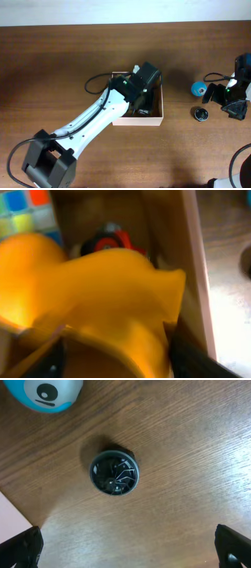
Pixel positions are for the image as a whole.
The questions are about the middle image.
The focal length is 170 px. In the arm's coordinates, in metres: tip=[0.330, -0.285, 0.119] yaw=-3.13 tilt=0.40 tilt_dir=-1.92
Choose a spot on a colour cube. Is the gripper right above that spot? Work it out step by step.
Colour cube: at (13, 213)
Spot straight below the gripper: (104, 302)
Gap right in the image: about -0.080 m
Gap up in the image: about 0.089 m
Image right, in the arm's axes = (cos(yaw), sin(yaw)) = (cos(-3.13), sin(-3.13)) = (-1.000, -0.012)
Image up, in the arm's axes = (-sin(yaw), cos(yaw)) = (0.012, -1.000)
Move = gap right * image right + gap up * image up = -0.080 * (-1.000, -0.012) + 0.089 * (0.012, -1.000) = (0.081, -0.088) m
Target = tip + move = (0.330, -0.285) + (0.081, -0.088) = (0.411, -0.373) m
Distance to move = sqrt(0.081^2 + (-0.088)^2) = 0.120 m
Lined up (within 0.02 m)? 0.120 >= 0.02, so no
